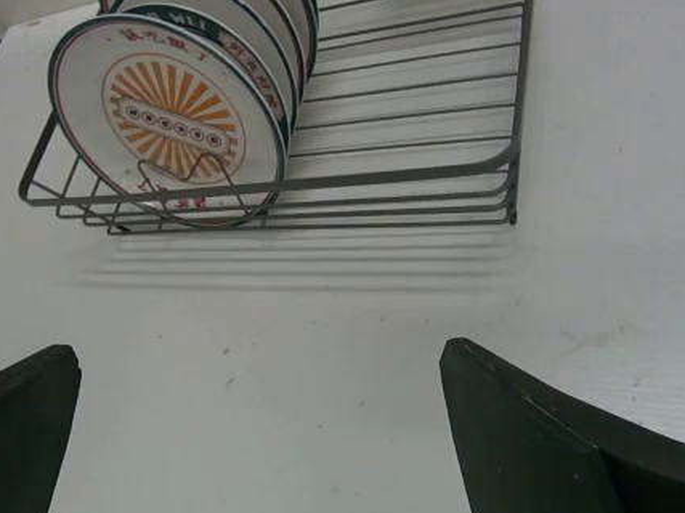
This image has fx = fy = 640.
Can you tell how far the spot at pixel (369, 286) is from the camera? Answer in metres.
0.480

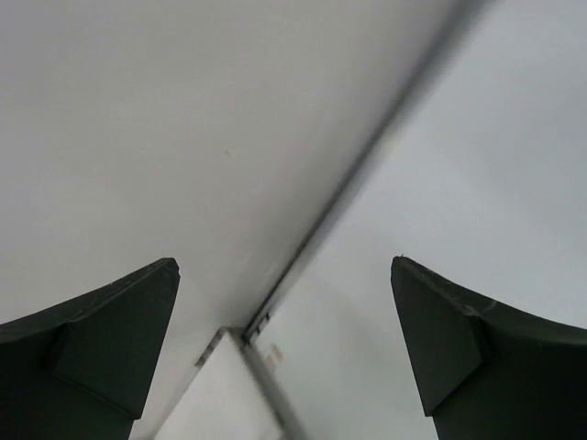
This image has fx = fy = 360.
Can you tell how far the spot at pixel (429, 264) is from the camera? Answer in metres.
0.412

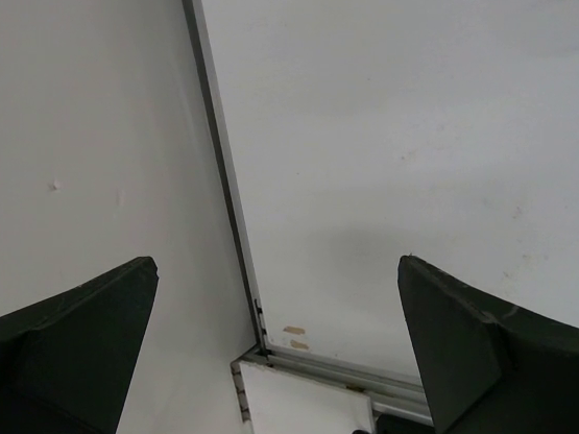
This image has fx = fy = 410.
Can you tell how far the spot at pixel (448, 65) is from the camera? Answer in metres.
0.304

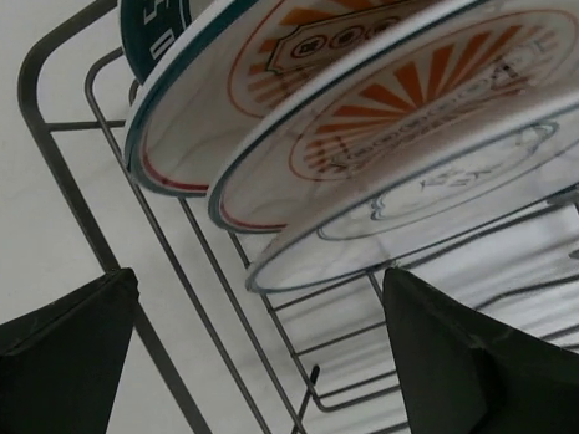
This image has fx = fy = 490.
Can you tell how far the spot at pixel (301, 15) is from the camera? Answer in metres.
0.134

